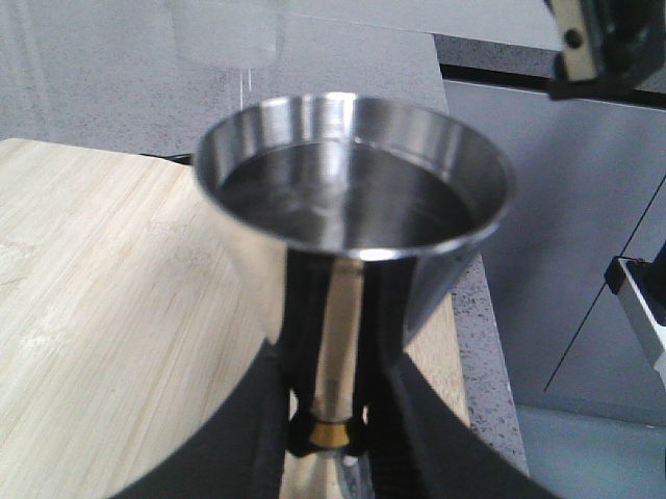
[INFO] the spot at <443, 20> range from camera: 77 centimeters
[INFO] depth separation the spot at <103, 98> to the spot at <557, 183>: 39 centimeters
[INFO] camera range to the spot at <234, 365>: 21 centimeters
[INFO] the spot at <315, 320> or the spot at <4, 377> farther away: the spot at <4, 377>
[INFO] the spot at <69, 193> distance from viewpoint: 29 centimeters
[INFO] Distance (the spot at <4, 377>, the spot at <315, 320>): 17 centimeters
